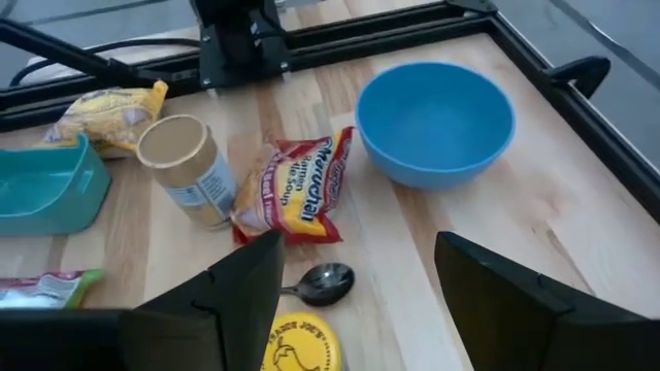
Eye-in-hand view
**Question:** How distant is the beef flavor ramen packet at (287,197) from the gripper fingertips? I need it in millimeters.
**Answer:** 201

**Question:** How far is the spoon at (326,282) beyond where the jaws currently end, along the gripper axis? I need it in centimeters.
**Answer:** 14.8

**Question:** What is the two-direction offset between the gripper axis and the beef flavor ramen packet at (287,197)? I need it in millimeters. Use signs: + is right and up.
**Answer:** [-50, -59]

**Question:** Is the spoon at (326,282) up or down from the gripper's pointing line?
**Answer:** down

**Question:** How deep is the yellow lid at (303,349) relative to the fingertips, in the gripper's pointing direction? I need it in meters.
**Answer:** 0.043

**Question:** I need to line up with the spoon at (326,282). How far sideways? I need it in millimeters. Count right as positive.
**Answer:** -14

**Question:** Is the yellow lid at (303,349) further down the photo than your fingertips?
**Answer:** yes

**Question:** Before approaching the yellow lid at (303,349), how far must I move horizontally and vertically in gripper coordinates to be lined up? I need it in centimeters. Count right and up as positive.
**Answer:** [-2.5, -9.0]

